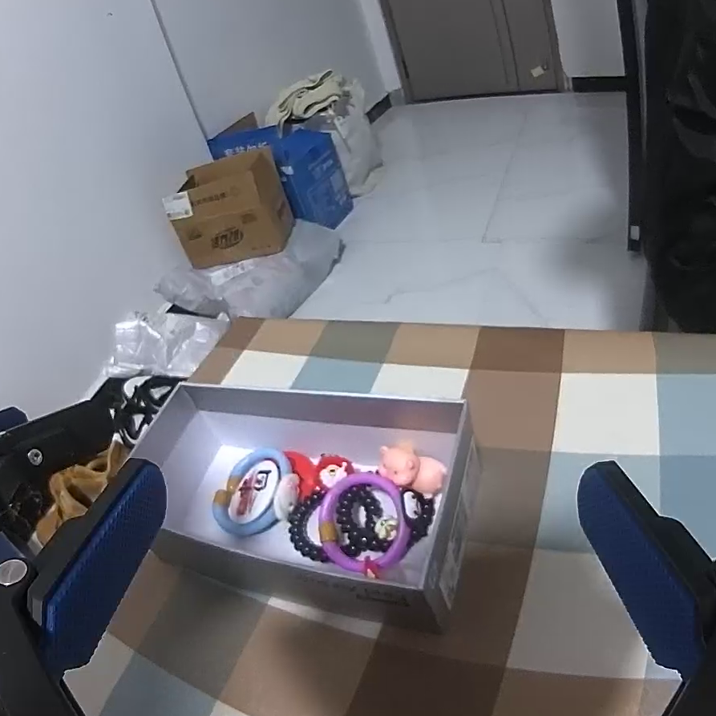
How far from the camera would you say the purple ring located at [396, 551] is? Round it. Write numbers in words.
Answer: Twenty-two centimetres
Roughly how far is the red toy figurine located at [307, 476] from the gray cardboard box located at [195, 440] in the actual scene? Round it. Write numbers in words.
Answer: Eight centimetres
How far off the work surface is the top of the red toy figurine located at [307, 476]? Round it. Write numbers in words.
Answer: Two centimetres
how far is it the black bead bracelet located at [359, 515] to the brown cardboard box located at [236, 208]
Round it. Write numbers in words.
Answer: Ninety-nine centimetres
